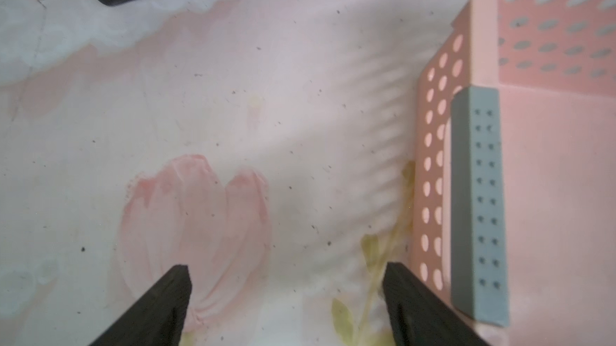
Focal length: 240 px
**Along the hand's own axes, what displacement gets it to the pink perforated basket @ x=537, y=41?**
It's 151 mm right, 76 mm up and 91 mm forward.

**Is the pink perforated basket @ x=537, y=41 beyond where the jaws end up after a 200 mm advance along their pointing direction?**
Nope.

